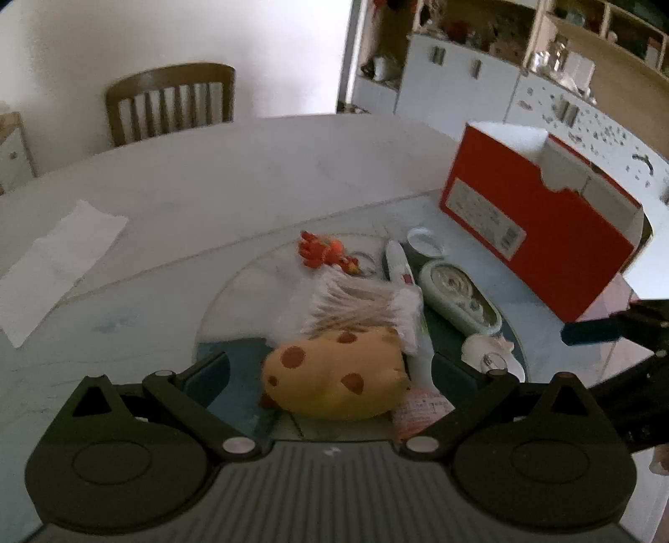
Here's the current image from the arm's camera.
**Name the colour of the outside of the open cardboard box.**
Red, with a white label

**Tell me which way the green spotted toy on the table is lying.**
The spotted toy is yellow-orange, not green; it lies on its side.

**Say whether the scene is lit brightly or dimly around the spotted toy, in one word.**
Dimly

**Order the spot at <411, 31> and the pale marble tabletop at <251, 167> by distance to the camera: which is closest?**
The pale marble tabletop at <251, 167>.

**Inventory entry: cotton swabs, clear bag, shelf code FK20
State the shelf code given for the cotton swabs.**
FK20

